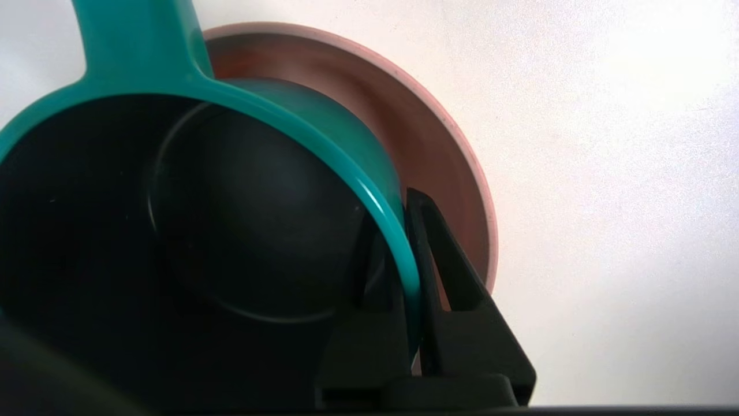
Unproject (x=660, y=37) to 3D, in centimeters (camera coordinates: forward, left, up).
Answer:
(15.5, -12.3, 7.3)

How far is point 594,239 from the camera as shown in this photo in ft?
0.622

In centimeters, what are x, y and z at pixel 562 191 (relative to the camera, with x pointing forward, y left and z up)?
(18.4, -9.6, 0.9)

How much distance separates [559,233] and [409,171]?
10.6 cm

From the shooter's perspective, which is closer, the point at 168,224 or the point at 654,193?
the point at 168,224

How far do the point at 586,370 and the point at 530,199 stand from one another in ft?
0.372

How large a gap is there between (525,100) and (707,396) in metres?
0.200

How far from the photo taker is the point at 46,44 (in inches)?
8.09

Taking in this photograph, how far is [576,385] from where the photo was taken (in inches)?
8.75

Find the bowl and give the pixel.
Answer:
[450,125]

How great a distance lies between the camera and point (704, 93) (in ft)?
0.522

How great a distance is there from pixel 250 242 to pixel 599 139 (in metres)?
0.161

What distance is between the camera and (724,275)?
0.604 ft

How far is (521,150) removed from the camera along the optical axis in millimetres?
181

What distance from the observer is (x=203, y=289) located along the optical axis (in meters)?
0.116

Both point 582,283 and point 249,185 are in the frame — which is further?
point 582,283

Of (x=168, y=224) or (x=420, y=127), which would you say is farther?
(x=420, y=127)

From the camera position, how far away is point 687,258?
185mm
